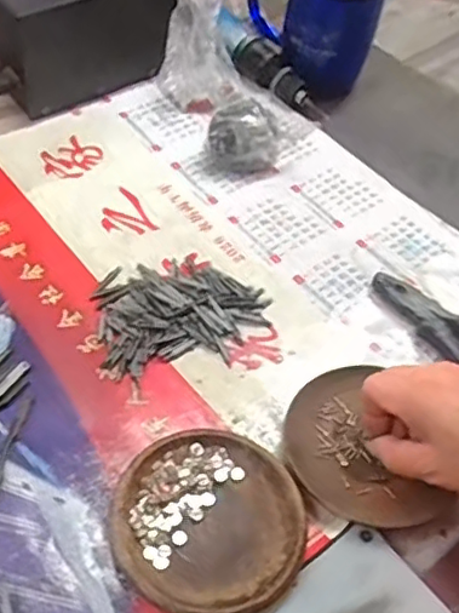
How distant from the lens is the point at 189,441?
1.413 ft

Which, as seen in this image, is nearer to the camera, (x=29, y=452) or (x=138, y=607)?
(x=138, y=607)

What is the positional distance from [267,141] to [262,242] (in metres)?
0.094

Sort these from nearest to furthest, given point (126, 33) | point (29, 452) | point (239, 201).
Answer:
point (29, 452), point (239, 201), point (126, 33)

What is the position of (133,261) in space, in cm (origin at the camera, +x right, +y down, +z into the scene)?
(-7.6, -3.6, 54.6)

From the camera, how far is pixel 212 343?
49.8 centimetres

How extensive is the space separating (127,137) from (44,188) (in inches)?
3.93

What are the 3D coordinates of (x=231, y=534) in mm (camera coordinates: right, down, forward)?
(1, 136, 405)

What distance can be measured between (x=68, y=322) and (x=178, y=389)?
0.099m

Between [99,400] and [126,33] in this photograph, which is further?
[126,33]

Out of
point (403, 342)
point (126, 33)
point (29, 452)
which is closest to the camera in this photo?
point (29, 452)

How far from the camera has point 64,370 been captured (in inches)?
18.59

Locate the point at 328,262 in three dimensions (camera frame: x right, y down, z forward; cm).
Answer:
(7.9, -3.5, 56.1)

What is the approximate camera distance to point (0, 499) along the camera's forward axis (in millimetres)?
410

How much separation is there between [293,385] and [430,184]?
265mm

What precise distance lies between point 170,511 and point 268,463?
6.9 cm

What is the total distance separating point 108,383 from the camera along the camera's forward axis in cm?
47.0

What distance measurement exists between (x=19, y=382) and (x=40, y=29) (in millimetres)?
325

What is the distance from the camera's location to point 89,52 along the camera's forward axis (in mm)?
653

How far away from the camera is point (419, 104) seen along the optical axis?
728mm

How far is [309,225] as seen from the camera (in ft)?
1.928

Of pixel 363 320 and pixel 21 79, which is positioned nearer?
pixel 363 320

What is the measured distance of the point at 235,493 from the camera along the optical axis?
42.0 cm
